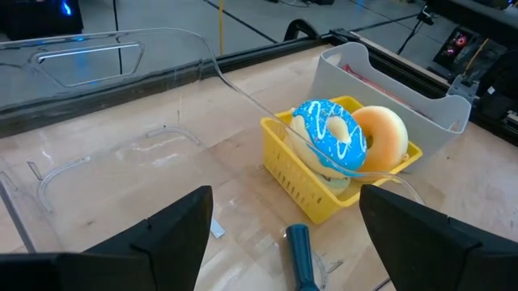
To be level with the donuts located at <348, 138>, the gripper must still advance 14.5 cm.
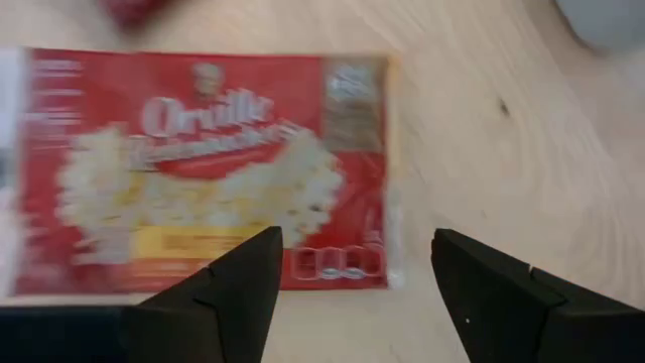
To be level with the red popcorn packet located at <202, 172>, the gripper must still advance 2.8 cm.
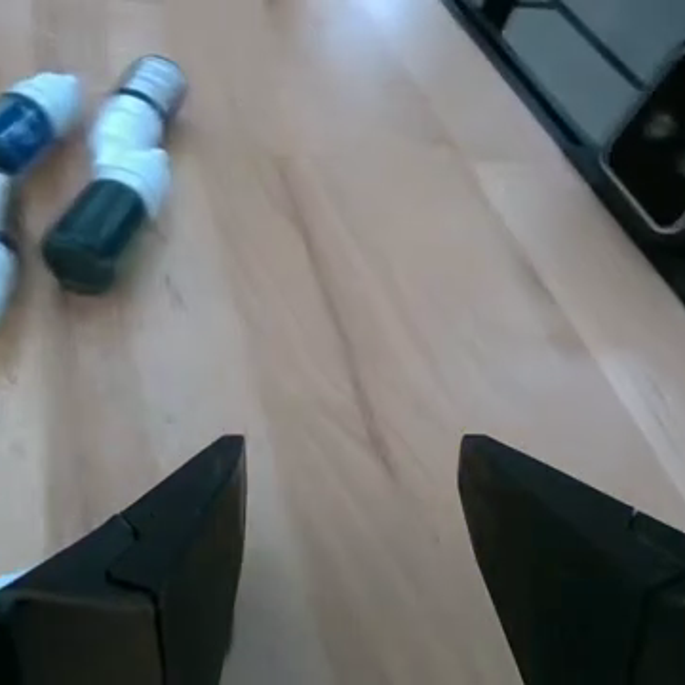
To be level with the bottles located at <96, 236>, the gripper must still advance 3.9 cm.
